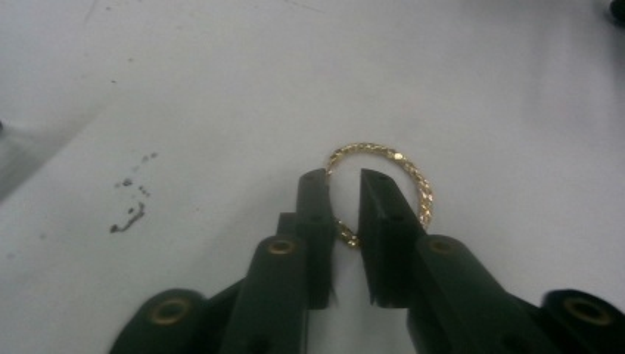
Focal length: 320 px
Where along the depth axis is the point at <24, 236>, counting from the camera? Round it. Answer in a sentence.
In this image, the depth of the point at <24, 236> is roughly 9 centimetres.

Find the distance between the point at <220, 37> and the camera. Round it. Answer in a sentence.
Looking through the camera, the point at <220, 37> is about 15 centimetres away.

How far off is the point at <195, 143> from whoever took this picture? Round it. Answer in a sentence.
From where the picture was taken, the point at <195, 143> is about 12 centimetres away.

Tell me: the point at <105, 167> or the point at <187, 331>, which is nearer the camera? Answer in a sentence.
When the point at <105, 167> and the point at <187, 331> are compared by distance to the camera, the closer is the point at <187, 331>.

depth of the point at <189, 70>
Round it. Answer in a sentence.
The photo places the point at <189, 70> at a depth of 14 centimetres.

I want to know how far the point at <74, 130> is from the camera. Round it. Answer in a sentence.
Looking through the camera, the point at <74, 130> is about 11 centimetres away.

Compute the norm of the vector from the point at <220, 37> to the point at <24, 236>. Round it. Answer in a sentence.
A straight line from the point at <220, 37> to the point at <24, 236> would be 11 centimetres long.

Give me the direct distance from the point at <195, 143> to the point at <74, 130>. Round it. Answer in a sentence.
The direct distance between the point at <195, 143> and the point at <74, 130> works out to 4 centimetres.

